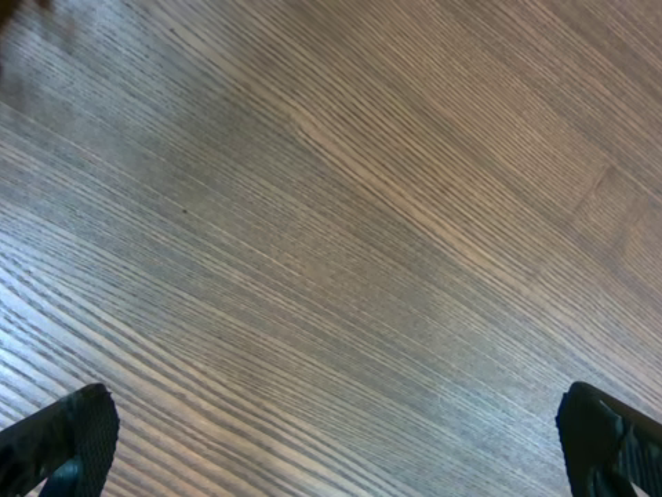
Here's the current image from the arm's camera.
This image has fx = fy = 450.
direct distance pixel x=488, y=158–pixel x=77, y=265 (cm) ... 21.6
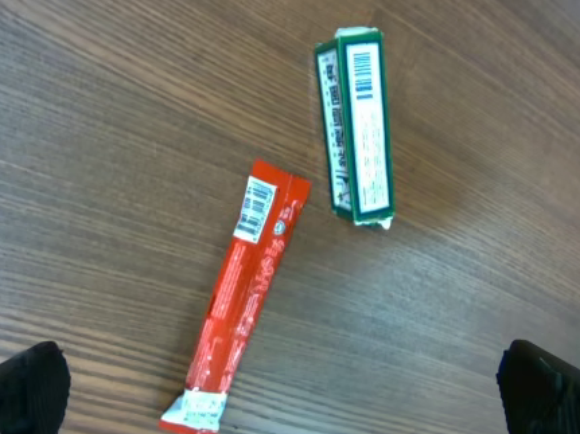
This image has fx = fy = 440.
direct distance pixel x=215, y=168–pixel x=160, y=406 (cm) ... 13.3
